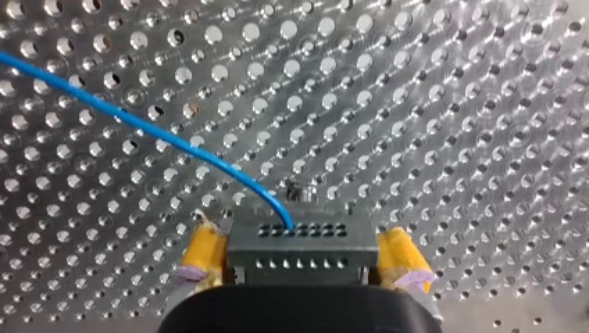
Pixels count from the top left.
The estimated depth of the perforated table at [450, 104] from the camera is 24.0 cm.
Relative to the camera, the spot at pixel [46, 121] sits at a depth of 24.4 cm.
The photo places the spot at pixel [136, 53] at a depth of 22.7 cm.
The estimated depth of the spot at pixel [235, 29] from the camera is 22.2 cm.
